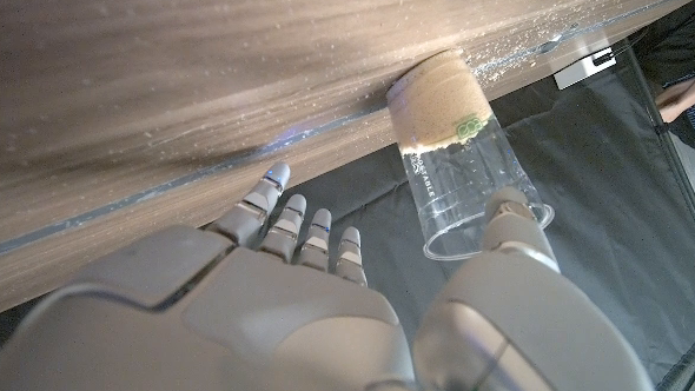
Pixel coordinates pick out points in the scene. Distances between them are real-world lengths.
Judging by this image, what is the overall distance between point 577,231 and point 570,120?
0.927ft

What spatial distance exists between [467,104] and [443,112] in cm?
1.6

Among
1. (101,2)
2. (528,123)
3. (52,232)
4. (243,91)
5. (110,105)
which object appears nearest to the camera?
(101,2)

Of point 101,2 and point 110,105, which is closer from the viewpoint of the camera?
point 101,2

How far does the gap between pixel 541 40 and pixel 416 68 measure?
20.2 cm

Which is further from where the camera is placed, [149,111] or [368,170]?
[368,170]

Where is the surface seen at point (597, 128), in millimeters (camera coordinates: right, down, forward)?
(719, -175, 766)

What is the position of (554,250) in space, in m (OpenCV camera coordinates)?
(0.520, 0.129, 0.660)

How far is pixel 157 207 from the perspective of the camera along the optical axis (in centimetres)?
21.5

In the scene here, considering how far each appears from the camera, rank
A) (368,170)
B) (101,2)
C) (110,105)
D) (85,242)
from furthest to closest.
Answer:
(368,170), (85,242), (110,105), (101,2)

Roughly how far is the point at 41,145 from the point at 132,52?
0.052m

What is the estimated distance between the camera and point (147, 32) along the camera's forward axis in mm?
69

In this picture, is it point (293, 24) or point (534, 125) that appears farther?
point (534, 125)

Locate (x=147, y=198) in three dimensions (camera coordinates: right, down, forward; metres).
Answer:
(-0.141, 0.002, 0.184)

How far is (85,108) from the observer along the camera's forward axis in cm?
8.3

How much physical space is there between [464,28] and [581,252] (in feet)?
2.581

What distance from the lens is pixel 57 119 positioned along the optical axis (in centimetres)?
8.2

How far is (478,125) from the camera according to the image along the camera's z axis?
0.177m

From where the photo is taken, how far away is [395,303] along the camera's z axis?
0.516 metres

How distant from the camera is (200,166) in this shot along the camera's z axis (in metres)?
0.173

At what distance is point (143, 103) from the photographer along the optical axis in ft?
0.304

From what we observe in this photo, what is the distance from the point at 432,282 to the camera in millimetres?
543

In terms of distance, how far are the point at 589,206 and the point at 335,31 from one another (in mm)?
902
